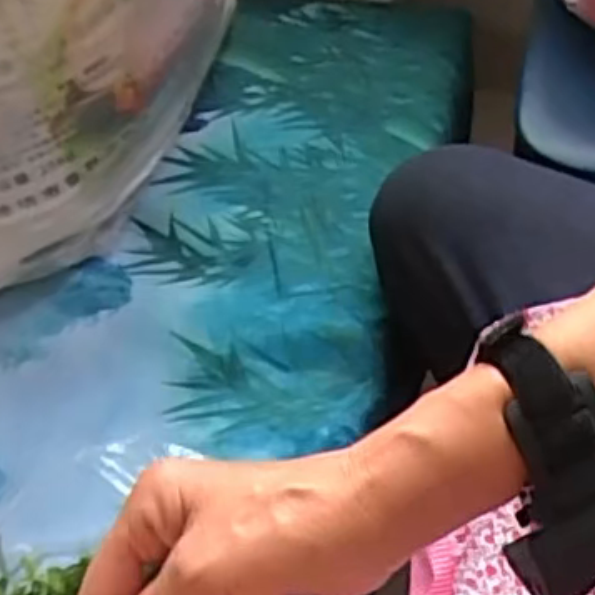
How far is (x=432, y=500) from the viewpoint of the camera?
33.7 cm

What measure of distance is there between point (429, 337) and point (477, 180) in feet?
0.351

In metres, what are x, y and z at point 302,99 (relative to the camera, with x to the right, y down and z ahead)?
(0.004, -0.165, 0.766)

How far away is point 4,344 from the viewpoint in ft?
2.197

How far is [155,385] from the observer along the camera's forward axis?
0.645 m

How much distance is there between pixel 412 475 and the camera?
0.333 metres

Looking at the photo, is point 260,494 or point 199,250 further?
point 199,250

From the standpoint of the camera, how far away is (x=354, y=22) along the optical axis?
2.685ft

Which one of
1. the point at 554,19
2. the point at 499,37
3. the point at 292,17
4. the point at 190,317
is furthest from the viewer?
the point at 499,37

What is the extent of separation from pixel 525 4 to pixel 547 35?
1.572 feet

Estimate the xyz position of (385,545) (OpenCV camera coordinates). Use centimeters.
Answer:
(3.2, 8.8, 33.7)

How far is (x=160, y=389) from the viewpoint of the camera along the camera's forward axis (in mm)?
645

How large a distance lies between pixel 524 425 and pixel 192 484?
0.123 m

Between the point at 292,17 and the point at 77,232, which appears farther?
the point at 292,17

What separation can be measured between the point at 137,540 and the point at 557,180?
367 mm

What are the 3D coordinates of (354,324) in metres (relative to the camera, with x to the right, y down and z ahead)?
(0.040, 0.018, 0.649)

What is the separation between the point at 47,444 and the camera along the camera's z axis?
62.7 cm

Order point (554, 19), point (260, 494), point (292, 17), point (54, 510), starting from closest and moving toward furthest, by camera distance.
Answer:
point (260, 494), point (54, 510), point (554, 19), point (292, 17)

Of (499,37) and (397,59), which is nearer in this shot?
(397,59)

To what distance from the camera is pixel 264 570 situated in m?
0.325

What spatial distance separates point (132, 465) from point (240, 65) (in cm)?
39.1

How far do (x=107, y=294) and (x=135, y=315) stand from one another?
3.0 centimetres

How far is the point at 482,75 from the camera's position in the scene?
4.176 feet
